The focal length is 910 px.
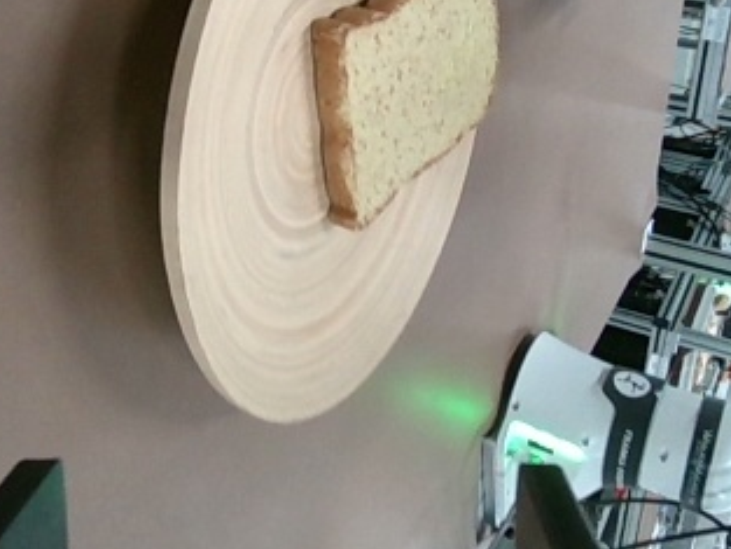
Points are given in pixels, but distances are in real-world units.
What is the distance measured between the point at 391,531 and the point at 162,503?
348 millimetres

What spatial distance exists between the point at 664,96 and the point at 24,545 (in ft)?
4.66

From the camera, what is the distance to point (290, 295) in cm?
44.6

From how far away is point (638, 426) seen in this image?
92.8 centimetres

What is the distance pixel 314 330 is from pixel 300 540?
0.20 meters

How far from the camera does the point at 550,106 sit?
859 mm

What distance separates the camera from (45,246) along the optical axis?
12.80 inches

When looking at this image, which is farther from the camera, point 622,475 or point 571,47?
point 622,475

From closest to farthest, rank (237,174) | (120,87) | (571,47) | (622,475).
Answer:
1. (120,87)
2. (237,174)
3. (571,47)
4. (622,475)

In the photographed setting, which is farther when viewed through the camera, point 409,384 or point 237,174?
point 409,384

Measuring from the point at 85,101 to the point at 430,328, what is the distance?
438mm

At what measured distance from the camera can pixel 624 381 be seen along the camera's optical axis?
958 millimetres

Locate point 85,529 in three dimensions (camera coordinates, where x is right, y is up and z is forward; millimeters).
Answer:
(-119, -107, 393)

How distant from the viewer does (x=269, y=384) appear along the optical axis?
416mm

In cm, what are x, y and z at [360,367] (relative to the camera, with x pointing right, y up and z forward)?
(-0.3, -4.9, 49.5)

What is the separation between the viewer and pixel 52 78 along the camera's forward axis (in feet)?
1.00

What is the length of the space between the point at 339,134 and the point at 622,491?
65.5 centimetres

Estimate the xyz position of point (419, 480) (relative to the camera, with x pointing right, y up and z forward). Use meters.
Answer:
(0.045, -0.171, 0.785)

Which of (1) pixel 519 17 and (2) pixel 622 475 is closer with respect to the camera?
(1) pixel 519 17

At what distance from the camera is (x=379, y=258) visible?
20.14 inches

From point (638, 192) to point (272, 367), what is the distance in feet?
3.62

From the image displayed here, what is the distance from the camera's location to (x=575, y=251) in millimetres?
1114

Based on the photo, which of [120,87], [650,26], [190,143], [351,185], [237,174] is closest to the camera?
[190,143]
